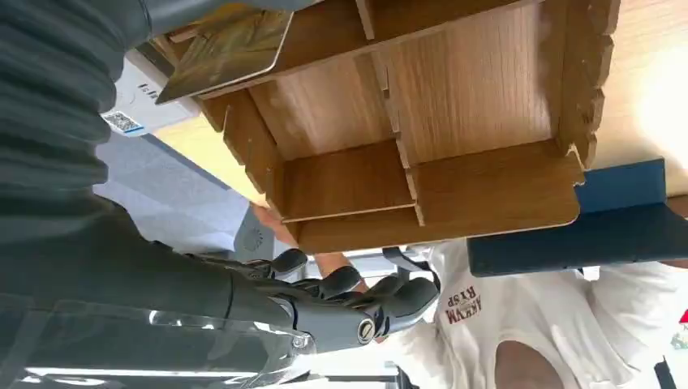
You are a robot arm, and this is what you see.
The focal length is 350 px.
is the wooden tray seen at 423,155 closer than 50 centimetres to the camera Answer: Yes.
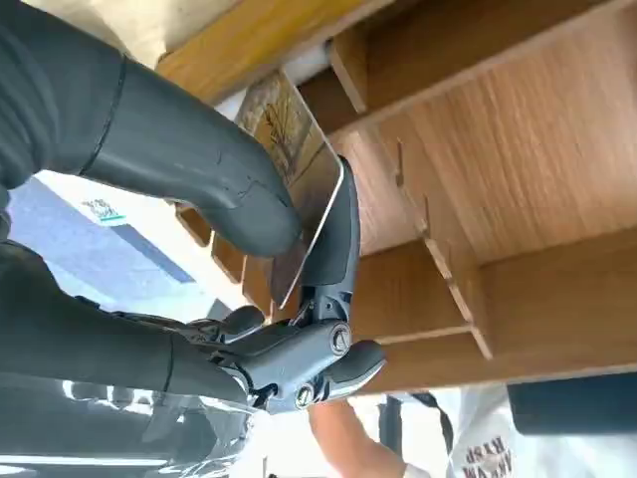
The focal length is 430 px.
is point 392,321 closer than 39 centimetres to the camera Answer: Yes.
